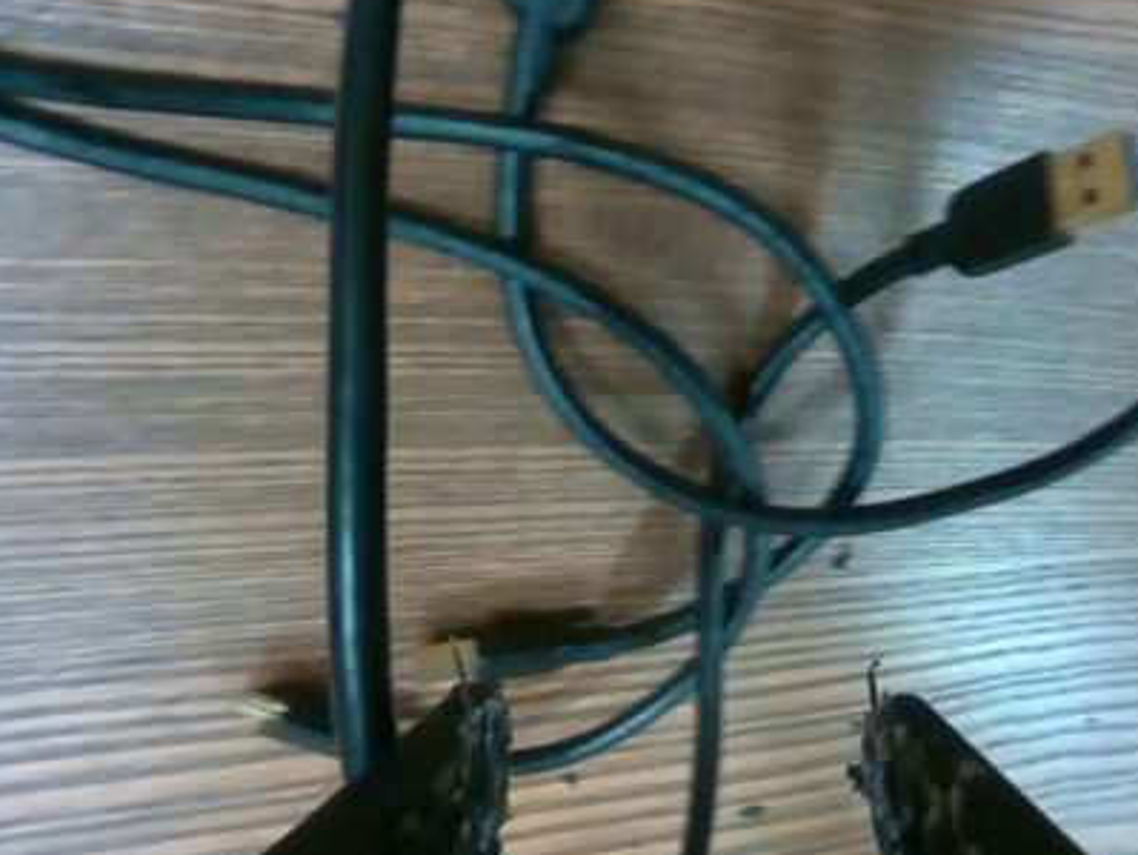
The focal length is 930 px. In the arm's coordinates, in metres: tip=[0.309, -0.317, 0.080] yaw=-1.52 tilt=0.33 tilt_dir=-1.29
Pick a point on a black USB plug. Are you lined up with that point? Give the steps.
Black USB plug: at (1022, 215)
Where the gripper would land: (545, 414)
Offset right in the picture ~ 0.071 m
Offset up in the picture ~ 0.041 m
Picture right, in the arm's axes = (cos(yaw), sin(yaw)) = (cos(-1.52), sin(-1.52)) = (0.051, -0.999)
Picture up, in the arm's axes = (-sin(yaw), cos(yaw)) = (0.999, 0.051)
Move = offset right * picture right + offset up * picture up = 0.071 * (0.051, -0.999) + 0.041 * (0.999, 0.051) = (0.045, -0.069) m
Goal = tip + move = (0.309, -0.317) + (0.045, -0.069) = (0.354, -0.386) m
Distance to move = sqrt(0.045**2 + (-0.069)**2) = 0.082 m
Lined up (within 0.02 m)? 0.082 >= 0.02, so no
